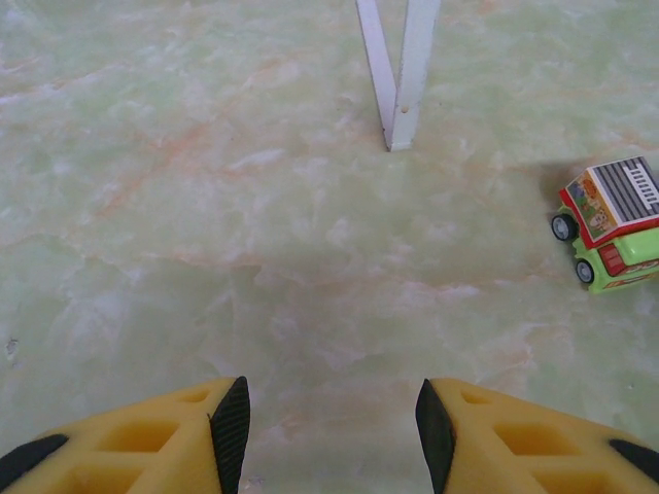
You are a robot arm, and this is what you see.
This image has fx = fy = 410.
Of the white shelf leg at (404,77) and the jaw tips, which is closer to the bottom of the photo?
The jaw tips are nearer the bottom of the photo than the white shelf leg at (404,77).
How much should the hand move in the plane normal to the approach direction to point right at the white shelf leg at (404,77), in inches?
Go 1 inch right and 2 inches up.
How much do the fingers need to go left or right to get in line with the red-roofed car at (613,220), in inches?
Roughly 4 inches right.
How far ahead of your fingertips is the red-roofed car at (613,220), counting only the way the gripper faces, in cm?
Around 8 centimetres forward.
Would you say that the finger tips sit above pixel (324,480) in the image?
Yes.
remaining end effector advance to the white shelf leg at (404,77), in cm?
About 11 centimetres along the axis.
